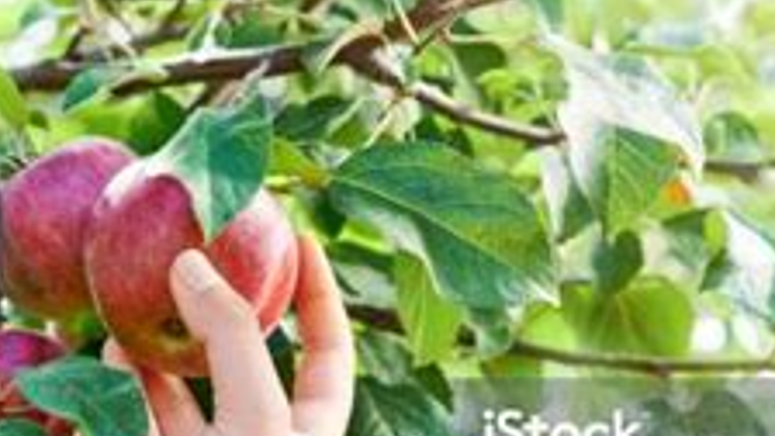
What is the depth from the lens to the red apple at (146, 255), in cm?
120.2
